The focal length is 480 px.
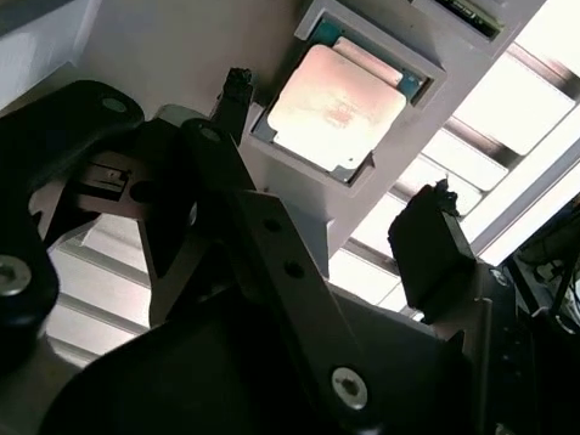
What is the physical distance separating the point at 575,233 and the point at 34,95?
128.0cm

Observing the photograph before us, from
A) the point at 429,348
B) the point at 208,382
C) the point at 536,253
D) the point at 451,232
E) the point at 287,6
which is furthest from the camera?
the point at 536,253

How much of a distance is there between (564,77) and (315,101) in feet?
0.352

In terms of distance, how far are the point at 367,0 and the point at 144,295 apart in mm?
195

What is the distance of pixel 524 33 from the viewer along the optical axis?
0.604ft

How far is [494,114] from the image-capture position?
0.205m

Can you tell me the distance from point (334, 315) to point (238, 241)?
21 millimetres

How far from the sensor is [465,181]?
226mm

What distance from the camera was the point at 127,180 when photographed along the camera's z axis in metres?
0.101

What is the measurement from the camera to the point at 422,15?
0.174 m

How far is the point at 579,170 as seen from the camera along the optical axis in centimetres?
22.0

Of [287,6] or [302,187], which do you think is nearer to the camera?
[287,6]

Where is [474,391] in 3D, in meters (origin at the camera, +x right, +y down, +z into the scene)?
(0.029, 0.028, 0.077)

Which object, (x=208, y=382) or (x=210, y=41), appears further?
(x=210, y=41)

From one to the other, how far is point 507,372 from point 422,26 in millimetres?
136

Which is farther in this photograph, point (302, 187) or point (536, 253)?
point (536, 253)

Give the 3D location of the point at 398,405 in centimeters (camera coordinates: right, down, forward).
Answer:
(1.6, 2.8, 7.2)

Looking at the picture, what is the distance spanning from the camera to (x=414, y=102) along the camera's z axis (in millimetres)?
183

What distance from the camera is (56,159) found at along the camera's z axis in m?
0.082

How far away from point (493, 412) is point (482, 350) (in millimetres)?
15

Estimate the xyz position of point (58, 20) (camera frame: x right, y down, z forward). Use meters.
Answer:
(-0.075, -0.064, 0.153)

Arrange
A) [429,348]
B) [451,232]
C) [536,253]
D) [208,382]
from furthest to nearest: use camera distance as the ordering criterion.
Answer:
[536,253], [451,232], [429,348], [208,382]

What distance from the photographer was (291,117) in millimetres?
186
